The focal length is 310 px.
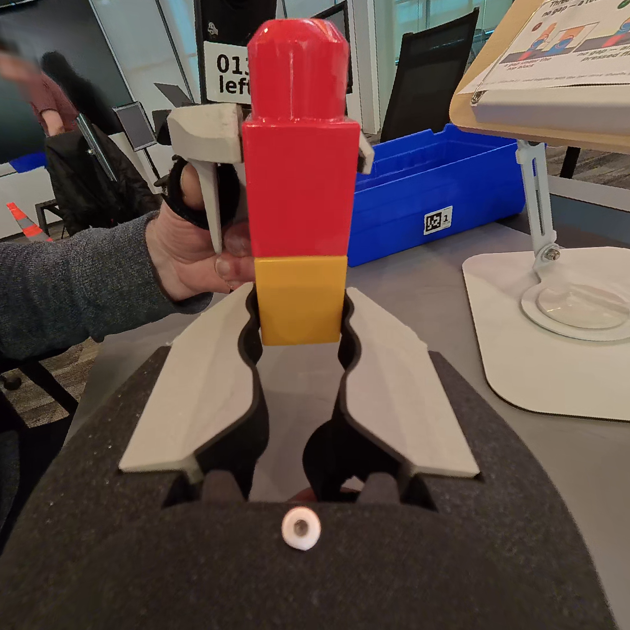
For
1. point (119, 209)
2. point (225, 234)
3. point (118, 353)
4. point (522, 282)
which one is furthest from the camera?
point (119, 209)

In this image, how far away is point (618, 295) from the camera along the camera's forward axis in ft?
0.96

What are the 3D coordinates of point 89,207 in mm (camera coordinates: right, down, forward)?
(-1451, -685, 1886)

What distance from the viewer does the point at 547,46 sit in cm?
23.6

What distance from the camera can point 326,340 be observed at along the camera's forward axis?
4.95 inches

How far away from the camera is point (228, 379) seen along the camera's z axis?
8.0cm

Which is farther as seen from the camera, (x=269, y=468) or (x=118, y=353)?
(x=118, y=353)

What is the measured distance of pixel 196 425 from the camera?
0.07m

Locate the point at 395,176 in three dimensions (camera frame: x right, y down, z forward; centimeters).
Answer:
(14.3, -25.2, 57.4)

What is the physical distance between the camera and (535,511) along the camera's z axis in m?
0.06

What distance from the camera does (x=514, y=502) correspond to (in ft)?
0.19

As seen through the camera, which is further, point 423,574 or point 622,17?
point 622,17

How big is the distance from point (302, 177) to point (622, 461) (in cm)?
25.0

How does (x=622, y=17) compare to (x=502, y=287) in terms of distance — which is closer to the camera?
(x=622, y=17)

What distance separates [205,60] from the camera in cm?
18.2

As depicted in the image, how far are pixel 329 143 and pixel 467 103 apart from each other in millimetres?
291

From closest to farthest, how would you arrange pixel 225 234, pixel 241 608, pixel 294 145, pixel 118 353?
pixel 241 608
pixel 294 145
pixel 225 234
pixel 118 353

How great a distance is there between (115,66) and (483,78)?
3.83 m

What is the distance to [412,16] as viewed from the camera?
4148 mm

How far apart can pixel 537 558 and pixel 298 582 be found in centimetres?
3.9

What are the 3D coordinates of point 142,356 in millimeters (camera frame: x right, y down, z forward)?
(-212, 50, 363)

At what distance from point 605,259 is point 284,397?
36.2 cm

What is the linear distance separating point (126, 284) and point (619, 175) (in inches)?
116.75
